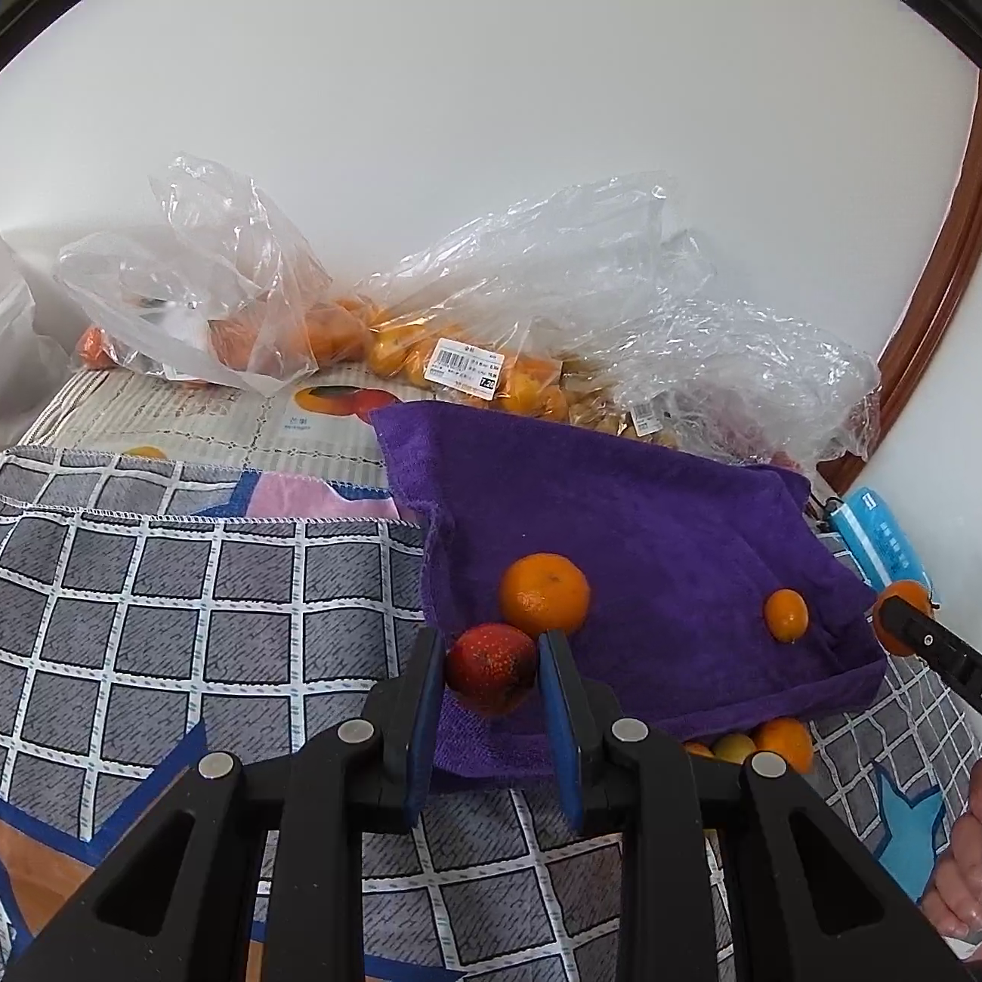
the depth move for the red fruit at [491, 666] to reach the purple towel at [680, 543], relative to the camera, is farther
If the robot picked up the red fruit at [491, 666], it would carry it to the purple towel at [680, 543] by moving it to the right in the frame.
